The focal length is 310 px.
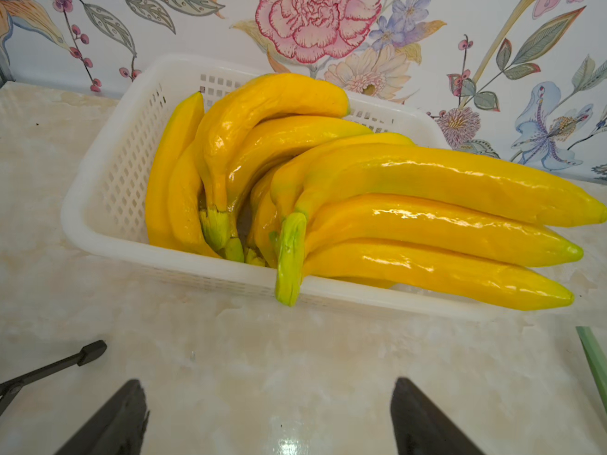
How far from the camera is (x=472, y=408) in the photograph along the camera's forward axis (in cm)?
31.8

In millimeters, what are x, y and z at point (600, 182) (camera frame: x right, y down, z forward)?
(601, -87, 707)

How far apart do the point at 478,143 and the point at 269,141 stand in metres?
0.47

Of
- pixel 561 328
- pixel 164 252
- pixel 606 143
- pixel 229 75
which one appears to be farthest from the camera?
pixel 606 143

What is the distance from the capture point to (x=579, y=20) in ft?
1.48

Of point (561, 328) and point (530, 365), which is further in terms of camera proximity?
point (561, 328)

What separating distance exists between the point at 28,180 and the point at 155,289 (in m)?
0.20

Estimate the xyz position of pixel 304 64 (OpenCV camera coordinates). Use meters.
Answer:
(-0.002, -0.224, 0.453)

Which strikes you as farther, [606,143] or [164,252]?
[606,143]

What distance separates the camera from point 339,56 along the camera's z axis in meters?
0.45

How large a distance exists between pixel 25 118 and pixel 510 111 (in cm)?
72.5

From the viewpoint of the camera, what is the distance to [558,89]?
0.53 meters

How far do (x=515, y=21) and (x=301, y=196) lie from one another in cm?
44.6

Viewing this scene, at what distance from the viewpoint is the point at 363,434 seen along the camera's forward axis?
27.5cm

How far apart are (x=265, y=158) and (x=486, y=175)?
170mm

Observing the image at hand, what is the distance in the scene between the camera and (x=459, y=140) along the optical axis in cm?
58.8

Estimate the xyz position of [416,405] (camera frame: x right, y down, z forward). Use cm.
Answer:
(2.9, 4.4, 8.6)

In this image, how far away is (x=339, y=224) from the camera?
0.731 ft

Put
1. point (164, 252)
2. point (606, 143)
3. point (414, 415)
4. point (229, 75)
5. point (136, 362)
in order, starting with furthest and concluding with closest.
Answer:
point (606, 143), point (229, 75), point (136, 362), point (164, 252), point (414, 415)

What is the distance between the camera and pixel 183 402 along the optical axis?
247mm

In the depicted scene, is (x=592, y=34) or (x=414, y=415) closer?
(x=414, y=415)

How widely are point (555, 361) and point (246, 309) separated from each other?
34.5 cm

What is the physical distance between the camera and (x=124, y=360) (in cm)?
24.9
